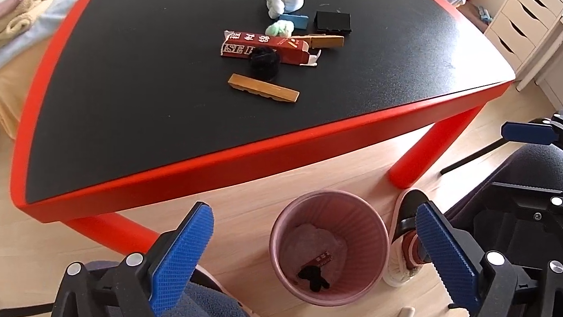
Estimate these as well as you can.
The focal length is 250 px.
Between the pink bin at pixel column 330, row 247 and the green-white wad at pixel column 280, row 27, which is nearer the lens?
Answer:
Looks like the green-white wad.
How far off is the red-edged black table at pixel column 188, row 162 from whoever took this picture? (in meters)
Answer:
Estimated at 0.159 m.
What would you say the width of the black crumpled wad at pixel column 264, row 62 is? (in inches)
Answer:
Best guess: 1.0 in.
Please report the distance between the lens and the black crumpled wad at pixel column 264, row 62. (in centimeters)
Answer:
Approximately 20.0 cm.
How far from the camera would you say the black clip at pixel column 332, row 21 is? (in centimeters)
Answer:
Looks like 26.1 cm.
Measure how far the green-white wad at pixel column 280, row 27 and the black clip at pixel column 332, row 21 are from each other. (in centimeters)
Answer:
Estimated: 6.7 cm.
